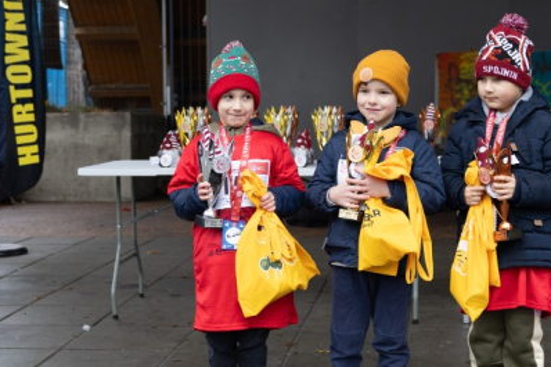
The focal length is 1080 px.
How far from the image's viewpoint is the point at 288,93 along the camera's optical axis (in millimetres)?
13348

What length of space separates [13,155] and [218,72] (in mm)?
4903

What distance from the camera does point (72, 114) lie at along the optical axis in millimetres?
15736

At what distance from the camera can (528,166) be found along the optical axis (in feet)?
14.3

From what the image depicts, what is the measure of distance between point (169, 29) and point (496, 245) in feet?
43.2

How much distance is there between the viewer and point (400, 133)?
436 centimetres

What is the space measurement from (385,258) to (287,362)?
5.80 ft

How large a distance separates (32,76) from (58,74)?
938 centimetres

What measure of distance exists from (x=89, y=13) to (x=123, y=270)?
978 centimetres

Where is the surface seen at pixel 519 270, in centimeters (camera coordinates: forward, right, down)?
(436, 99, 35)

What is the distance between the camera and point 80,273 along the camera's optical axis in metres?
9.07

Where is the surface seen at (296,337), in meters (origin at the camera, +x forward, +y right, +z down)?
(6.44, 0.13, 0.91)

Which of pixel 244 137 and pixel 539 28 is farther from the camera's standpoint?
pixel 539 28

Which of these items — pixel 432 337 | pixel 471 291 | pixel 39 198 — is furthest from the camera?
pixel 39 198

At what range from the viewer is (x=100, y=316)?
23.5 ft

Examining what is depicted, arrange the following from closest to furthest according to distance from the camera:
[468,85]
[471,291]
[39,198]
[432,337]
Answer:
[471,291], [432,337], [468,85], [39,198]

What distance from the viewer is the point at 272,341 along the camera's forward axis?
6.32m

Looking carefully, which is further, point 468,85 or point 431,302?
point 468,85

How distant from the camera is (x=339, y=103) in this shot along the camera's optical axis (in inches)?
522

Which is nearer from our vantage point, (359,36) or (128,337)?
(128,337)

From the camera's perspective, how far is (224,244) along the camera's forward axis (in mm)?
4442

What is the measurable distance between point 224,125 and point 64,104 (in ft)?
44.9

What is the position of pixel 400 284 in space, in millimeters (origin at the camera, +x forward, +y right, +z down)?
(4392, 509, 410)
